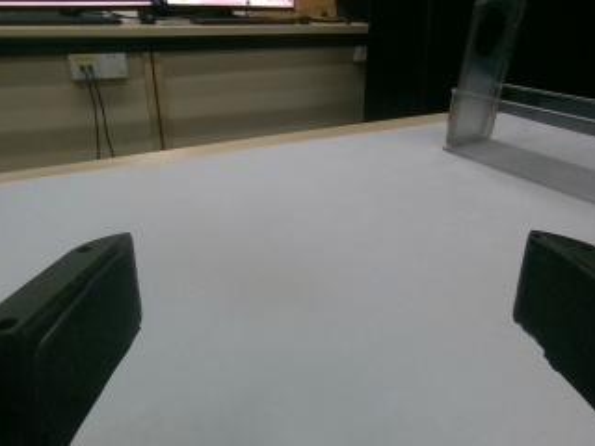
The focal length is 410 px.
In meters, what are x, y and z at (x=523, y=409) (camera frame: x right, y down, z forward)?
(0.102, 0.085, 0.184)

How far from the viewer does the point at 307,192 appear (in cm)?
37.9

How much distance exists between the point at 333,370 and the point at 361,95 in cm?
186.6

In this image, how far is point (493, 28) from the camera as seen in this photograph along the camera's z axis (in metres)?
0.453

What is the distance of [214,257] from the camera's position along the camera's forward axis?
0.281 meters

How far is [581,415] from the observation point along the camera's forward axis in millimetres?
183

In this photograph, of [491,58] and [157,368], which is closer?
[157,368]

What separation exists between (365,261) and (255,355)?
0.367 ft

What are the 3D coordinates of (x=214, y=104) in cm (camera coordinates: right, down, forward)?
(-32.3, -45.9, 156.1)

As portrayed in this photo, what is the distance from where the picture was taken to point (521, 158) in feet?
1.558

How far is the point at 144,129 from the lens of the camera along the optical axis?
1.454 m

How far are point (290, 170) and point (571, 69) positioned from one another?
0.879 m

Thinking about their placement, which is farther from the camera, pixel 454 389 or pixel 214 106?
pixel 214 106

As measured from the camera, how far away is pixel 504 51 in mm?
476

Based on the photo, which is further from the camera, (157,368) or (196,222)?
(196,222)

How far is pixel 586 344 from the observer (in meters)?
0.075

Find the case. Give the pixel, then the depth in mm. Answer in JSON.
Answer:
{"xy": [488, 64], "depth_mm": 472}

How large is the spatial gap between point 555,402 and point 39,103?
147.2 centimetres
